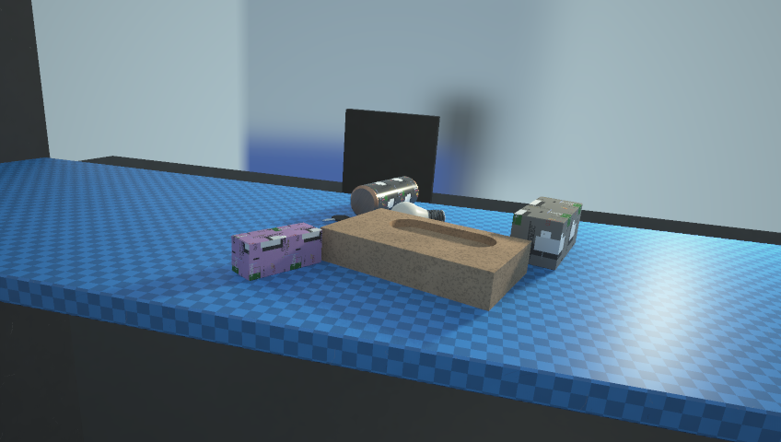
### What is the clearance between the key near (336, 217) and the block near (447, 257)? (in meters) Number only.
0.079

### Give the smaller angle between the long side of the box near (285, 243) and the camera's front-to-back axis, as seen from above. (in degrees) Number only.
43

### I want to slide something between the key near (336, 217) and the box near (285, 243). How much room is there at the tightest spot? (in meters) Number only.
0.144

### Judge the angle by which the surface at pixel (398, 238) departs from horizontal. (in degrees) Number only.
0

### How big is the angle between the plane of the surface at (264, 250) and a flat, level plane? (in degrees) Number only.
90

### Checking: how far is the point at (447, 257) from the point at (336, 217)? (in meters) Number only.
0.288

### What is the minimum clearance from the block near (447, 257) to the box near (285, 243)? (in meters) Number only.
0.005

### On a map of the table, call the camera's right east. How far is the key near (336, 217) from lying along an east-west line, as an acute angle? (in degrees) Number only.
41

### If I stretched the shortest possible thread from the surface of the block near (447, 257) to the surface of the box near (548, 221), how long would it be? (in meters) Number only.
0.030

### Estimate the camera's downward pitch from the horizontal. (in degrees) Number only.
15

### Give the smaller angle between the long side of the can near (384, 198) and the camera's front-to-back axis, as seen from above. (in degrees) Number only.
31

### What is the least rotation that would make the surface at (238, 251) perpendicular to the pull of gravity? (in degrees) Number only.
90

